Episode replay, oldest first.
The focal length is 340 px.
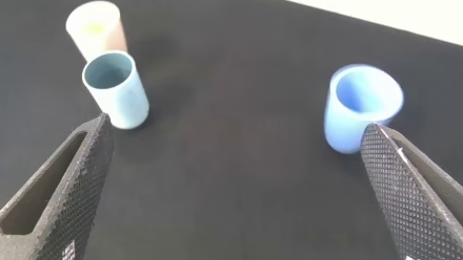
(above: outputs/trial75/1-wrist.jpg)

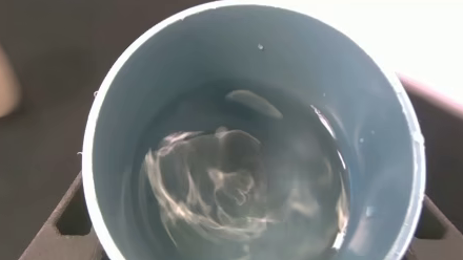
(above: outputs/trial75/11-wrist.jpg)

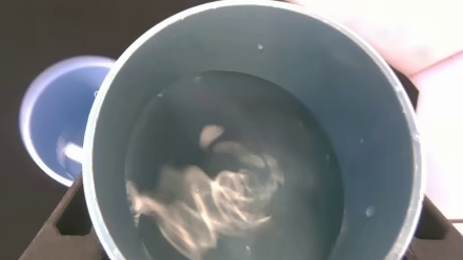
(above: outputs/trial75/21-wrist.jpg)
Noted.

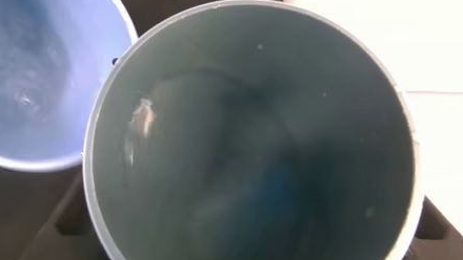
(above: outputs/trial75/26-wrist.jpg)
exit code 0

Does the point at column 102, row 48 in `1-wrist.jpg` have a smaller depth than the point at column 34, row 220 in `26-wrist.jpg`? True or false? False
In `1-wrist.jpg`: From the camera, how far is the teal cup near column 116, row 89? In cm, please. 43.0
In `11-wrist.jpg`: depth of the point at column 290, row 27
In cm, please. 9.9
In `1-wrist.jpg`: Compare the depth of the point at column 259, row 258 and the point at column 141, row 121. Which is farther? point at column 141, row 121
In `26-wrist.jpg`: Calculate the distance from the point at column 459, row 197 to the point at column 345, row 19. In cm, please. 26.4
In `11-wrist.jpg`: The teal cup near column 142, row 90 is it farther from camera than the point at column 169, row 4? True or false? False
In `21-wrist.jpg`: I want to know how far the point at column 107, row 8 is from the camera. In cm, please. 32.5
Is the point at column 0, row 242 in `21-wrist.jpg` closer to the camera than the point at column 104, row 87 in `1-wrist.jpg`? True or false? True
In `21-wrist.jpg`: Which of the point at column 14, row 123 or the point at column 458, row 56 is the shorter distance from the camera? point at column 14, row 123
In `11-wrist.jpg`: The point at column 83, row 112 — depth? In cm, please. 37.2
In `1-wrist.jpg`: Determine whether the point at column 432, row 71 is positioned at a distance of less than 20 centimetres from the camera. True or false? False
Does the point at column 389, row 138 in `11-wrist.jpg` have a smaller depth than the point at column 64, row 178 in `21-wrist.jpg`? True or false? True
